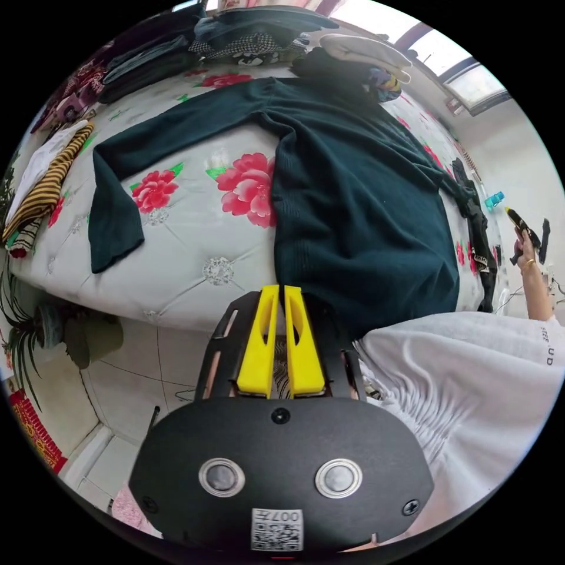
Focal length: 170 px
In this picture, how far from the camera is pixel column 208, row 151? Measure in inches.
Its depth is about 8 inches.
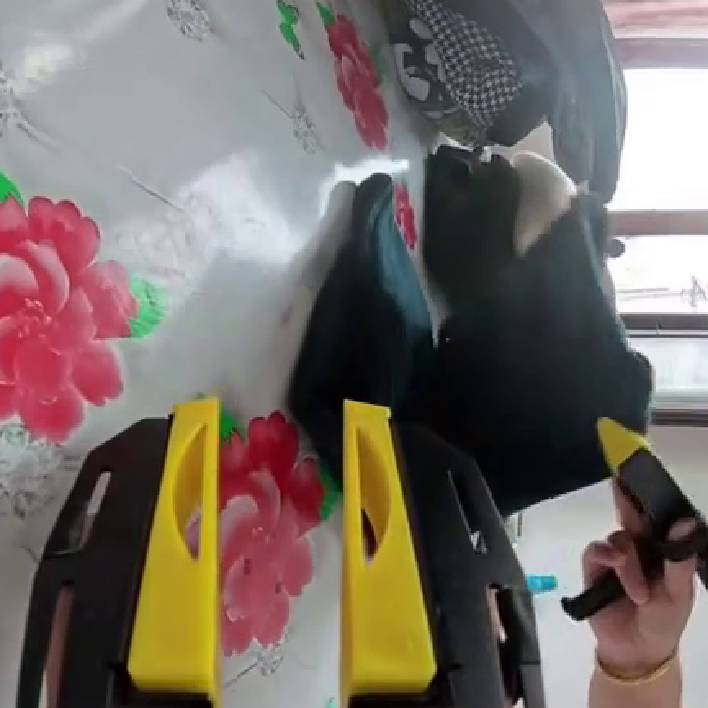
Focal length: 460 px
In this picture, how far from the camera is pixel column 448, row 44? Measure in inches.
Its depth is about 21 inches.
